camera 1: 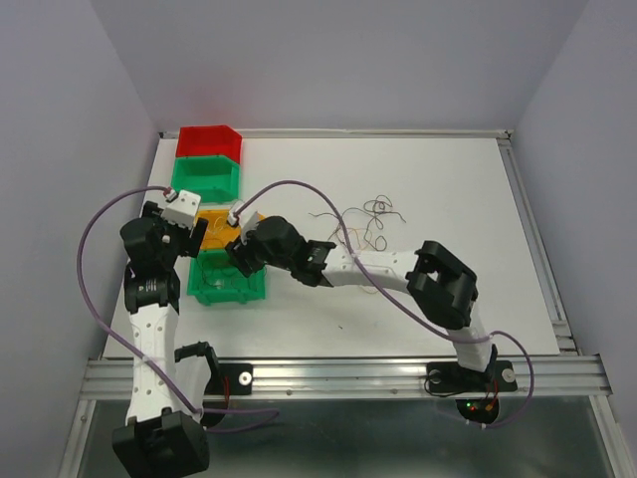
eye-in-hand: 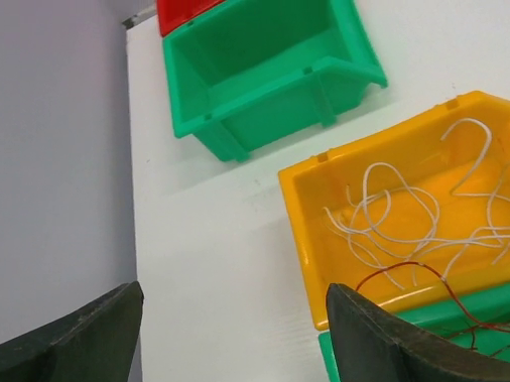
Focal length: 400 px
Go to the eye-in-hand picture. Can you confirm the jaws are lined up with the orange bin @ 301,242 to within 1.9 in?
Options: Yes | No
No
